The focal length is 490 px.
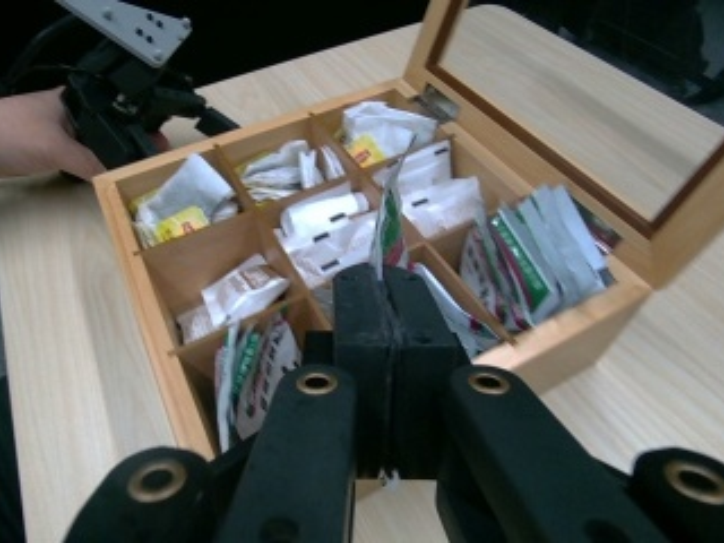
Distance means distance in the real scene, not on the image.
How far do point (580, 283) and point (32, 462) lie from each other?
0.301m

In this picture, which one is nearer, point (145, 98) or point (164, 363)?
point (164, 363)

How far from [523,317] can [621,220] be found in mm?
80

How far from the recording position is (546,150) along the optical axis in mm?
289

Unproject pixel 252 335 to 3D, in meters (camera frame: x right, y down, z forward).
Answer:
(-0.051, 0.030, 0.227)

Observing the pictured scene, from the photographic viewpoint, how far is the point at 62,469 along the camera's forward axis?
10.16 inches

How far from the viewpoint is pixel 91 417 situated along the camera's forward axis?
27.7cm

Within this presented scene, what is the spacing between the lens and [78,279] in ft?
1.121

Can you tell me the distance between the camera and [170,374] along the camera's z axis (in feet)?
0.703

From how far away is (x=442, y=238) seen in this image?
270 millimetres

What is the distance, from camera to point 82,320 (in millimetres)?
320

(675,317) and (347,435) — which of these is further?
(675,317)

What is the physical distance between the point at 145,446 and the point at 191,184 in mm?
157

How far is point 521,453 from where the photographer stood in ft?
0.191

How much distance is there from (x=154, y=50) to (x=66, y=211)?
0.162 metres

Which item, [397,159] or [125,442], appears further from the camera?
[397,159]

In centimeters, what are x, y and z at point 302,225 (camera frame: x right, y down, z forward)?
(-3.6, -2.7, 29.0)

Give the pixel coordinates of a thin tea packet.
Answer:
(388, 220)
